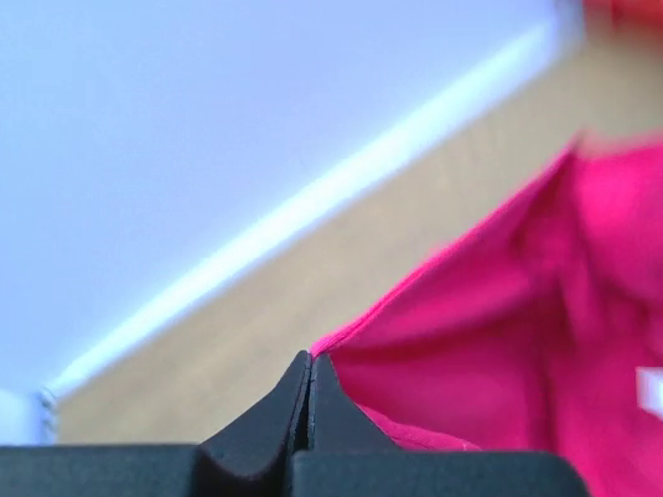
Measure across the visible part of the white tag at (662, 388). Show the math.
Real size ~ 3.7 cm
Edge pixels: (662, 368), (662, 419)
Apparent size = 419 - 368 = 51 px
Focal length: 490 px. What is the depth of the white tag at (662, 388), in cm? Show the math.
Distance from the camera = focal length * real size / apparent size = 490 * 3.7 / 51 = 35.5 cm
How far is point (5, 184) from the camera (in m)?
0.506
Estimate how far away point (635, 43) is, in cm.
57.5
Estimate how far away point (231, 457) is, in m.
0.073
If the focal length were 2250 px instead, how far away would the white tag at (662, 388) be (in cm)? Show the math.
Distance from the camera = focal length * real size / apparent size = 2250 * 3.7 / 51 = 163.2 cm
